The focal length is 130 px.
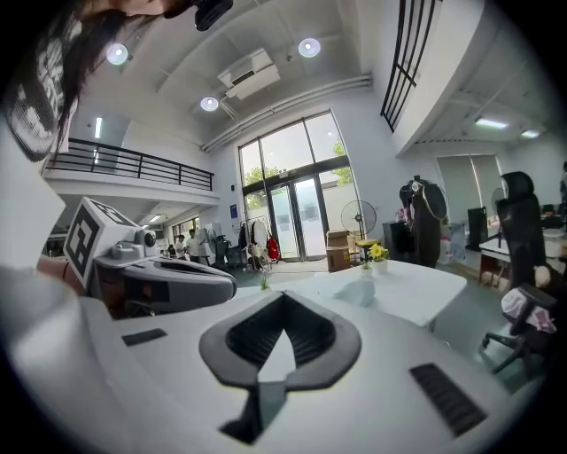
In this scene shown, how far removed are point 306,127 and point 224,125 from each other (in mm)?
2978

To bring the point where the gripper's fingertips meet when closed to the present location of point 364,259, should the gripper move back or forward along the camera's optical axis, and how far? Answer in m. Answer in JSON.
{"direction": "forward", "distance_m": 2.219}

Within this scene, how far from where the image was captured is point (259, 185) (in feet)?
13.81

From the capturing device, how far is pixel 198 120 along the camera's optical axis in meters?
3.67

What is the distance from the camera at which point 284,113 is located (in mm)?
3434

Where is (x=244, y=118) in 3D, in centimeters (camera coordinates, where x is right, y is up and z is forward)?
(-131.8, 354.0, 367.9)

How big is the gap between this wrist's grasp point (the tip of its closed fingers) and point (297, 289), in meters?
0.63

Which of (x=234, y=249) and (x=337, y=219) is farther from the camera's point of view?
(x=234, y=249)

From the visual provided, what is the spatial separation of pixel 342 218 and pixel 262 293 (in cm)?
287.4

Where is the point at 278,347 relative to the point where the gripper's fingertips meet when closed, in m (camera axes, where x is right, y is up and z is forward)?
(-0.006, -0.291, 0.186)

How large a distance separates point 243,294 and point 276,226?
3.45m

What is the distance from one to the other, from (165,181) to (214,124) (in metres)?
2.93

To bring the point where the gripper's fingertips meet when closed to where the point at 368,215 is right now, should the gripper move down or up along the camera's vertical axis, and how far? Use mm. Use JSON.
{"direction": "up", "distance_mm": 238}

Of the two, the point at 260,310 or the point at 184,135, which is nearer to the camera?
the point at 260,310

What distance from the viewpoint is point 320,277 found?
752 mm

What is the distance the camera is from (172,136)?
10.297 feet

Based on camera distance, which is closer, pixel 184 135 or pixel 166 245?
pixel 184 135

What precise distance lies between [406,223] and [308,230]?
235.6 cm

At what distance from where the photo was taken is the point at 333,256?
8.740 ft

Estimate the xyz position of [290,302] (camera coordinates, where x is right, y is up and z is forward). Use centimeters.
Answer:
(0.5, -6.0, 9.3)

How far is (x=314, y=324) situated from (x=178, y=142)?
5607 mm

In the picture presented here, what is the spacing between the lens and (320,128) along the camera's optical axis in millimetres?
3371

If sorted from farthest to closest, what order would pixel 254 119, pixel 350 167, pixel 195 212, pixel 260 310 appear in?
pixel 195 212 > pixel 254 119 > pixel 350 167 > pixel 260 310

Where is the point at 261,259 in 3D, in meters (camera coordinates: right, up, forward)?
(-0.632, -1.033, 3.785)

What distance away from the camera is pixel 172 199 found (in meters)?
3.12

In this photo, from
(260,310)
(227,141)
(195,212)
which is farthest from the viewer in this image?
(195,212)

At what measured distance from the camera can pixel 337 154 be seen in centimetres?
324.7
